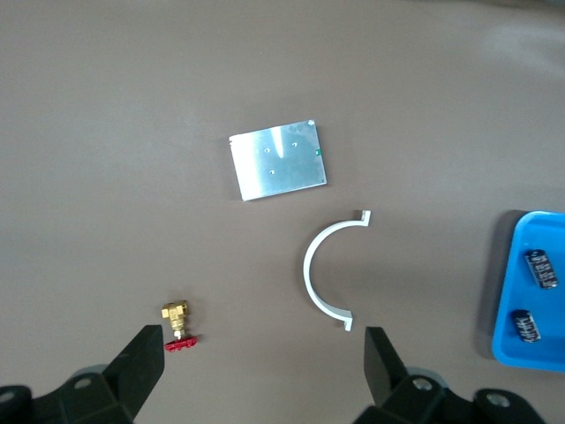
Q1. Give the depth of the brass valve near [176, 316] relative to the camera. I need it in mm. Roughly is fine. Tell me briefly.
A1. Approximately 549 millimetres.

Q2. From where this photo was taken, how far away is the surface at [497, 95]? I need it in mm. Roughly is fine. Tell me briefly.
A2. The surface at [497, 95] sits about 556 millimetres away.

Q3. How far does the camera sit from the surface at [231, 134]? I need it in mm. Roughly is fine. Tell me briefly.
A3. About 548 millimetres.

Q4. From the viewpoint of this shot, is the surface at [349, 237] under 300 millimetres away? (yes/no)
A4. no

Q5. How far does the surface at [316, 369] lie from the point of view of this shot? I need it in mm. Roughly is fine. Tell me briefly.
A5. 590 millimetres.

